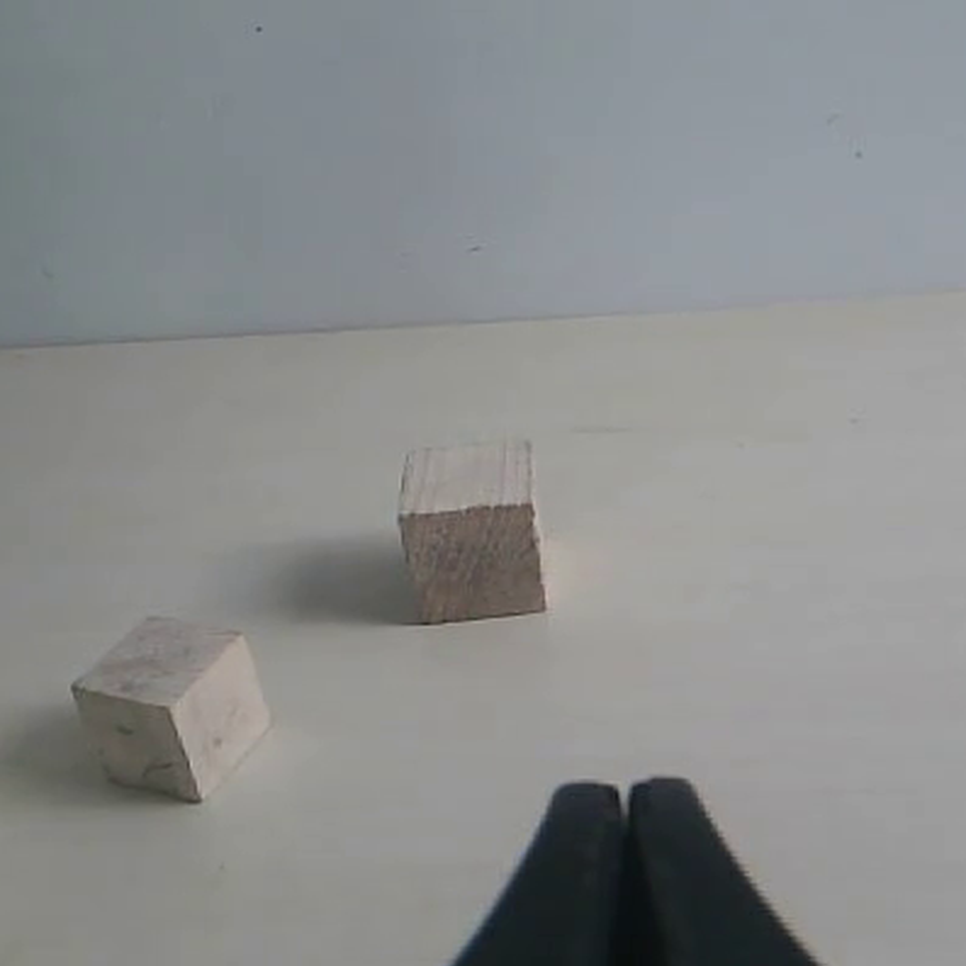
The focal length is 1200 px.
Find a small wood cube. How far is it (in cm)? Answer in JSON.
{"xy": [171, 706], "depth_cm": 36.3}
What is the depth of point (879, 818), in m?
0.357
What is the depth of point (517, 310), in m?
0.699
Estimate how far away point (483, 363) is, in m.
0.651
